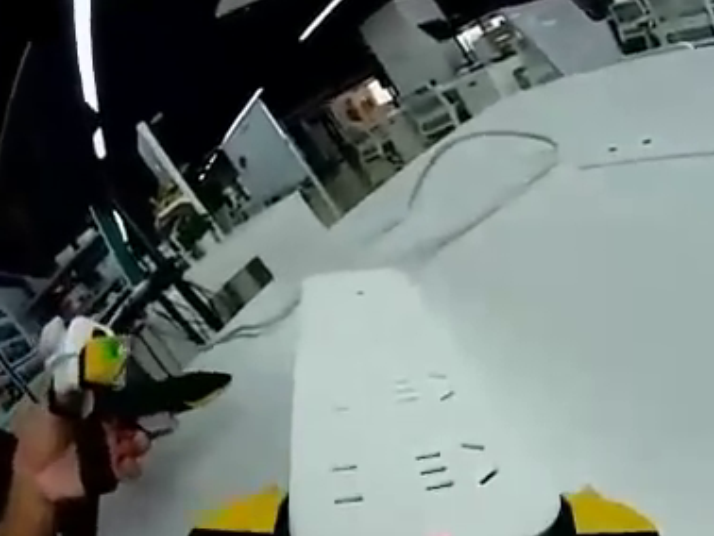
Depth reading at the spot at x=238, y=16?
Approximately 358.4 cm
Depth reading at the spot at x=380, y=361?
Approximately 14.9 cm
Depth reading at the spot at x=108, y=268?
Approximately 412.6 cm
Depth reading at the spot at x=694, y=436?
Approximately 8.7 cm
